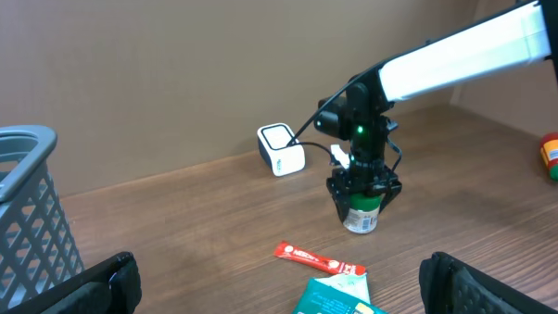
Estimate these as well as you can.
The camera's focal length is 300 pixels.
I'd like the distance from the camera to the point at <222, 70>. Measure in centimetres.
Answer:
approximately 71.8 centimetres
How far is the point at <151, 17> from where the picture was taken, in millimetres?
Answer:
approximately 610 millimetres
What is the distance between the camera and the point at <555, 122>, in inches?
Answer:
approximately 32.2 inches
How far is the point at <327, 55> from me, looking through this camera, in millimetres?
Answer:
approximately 813 millimetres
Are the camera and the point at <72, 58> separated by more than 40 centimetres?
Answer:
yep
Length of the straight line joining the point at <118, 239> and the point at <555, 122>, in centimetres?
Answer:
approximately 113.5 centimetres
